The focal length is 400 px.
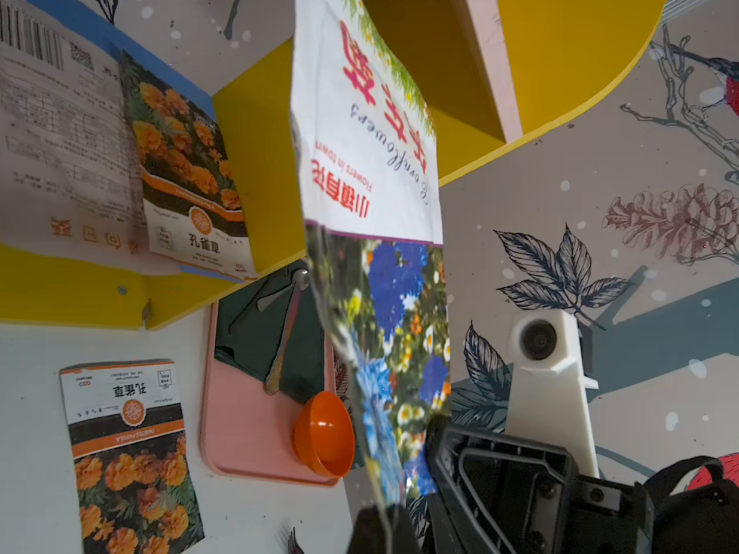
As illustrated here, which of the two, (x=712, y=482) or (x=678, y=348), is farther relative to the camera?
(x=678, y=348)

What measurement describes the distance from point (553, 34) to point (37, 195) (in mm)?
347

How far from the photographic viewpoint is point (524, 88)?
0.30 metres

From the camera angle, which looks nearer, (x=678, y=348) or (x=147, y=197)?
(x=147, y=197)

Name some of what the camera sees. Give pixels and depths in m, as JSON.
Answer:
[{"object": "pink tray", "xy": [244, 435], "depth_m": 0.501}, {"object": "orange bowl", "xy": [326, 435], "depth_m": 0.593}]

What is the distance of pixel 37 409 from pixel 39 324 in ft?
0.22

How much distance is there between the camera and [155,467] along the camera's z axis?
1.283 ft

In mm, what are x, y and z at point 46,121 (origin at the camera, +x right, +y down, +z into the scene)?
(-197, -89, 259)

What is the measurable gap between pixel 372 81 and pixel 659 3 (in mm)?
266

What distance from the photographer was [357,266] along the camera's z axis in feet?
0.34

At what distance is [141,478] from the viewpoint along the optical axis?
1.232 ft

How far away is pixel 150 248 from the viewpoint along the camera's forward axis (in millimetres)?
286

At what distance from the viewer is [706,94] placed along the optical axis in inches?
23.43

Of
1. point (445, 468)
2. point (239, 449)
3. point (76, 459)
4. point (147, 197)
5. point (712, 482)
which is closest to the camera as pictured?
point (445, 468)

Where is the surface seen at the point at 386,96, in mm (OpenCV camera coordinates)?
(6, -54, 133)

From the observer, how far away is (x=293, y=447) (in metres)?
0.57

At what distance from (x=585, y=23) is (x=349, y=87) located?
10.46 inches

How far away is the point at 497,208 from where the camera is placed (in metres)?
0.71
